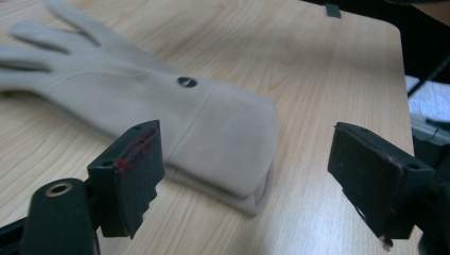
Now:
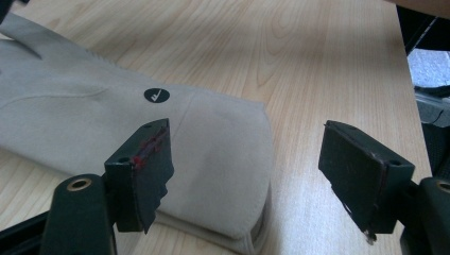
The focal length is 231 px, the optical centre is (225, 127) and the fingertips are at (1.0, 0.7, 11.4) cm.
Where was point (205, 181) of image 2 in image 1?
[221, 149]
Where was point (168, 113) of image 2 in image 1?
[194, 96]
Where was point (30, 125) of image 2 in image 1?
[88, 94]
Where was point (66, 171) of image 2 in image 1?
[110, 133]
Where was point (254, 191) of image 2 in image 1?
[259, 161]
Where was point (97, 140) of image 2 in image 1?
[137, 112]
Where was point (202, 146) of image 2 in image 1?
[220, 123]
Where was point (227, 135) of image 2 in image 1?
[241, 117]
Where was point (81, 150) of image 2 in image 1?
[124, 118]
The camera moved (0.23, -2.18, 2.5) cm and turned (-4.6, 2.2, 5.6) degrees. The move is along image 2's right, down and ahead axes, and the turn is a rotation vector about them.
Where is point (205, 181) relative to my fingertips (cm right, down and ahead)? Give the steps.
Match in image 1: (221, 149)
Lens distortion: small
Corrected for the turn = (221, 149) rotated by (4.6, -2.2, -5.6) degrees = (213, 131)
Shift in y = 131 - 181 = -50 px
Pixels from centre = 131 - 127 = 4 px
Depth = (focal length * move down - pixels from centre * move ahead) / shift = (231 * (-2.18) - 4 * 2.5) / (-50) = (-503.58 - 10) / (-50) = -513.58 / (-50) = 10.3 cm
Right of the camera = (x - centre x) * depth / focal length = (205 - 225) * 10.3 / 231 = -0.9 cm
Down from the camera = (y - centre y) * depth / focal length = (181 - 127) * 10.3 / 231 = 2.4 cm
From the fingertips = (right, down, depth) - fingertips = (-0.9, 2.4, 10.3) - (1.0, 0.7, 11.4) = (-1.9, 1.7, -1.1) cm
Is that point where the fingertips would close? maybe
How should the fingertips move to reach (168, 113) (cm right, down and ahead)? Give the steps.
Match in image 1: (194, 96)
Lens distortion: small
Corrected for the turn = (194, 96) rotated by (4.6, -2.2, -5.6) degrees = (181, 80)
Shift in y = 80 - 113 = -33 px
Pixels from centre = 80 - 127 = -47 px
Depth = (focal length * move down - pixels from centre * move ahead) / shift = (231 * (-2.18) - (-47) * 2.5) / (-33) = (-503.58 - (-117.5)) / (-33) = -386.08 / (-33) = 11.7 cm
Right of the camera = (x - centre x) * depth / focal length = (168 - 225) * 11.7 / 231 = -2.9 cm
Down from the camera = (y - centre y) * depth / focal length = (113 - 127) * 11.7 / 231 = -0.7 cm
From the fingertips = (right, down, depth) - fingertips = (-2.9, -0.7, 11.7) - (1.0, 0.7, 11.4) = (-3.9, -1.4, 0.3) cm
Is that point where the fingertips would close? maybe
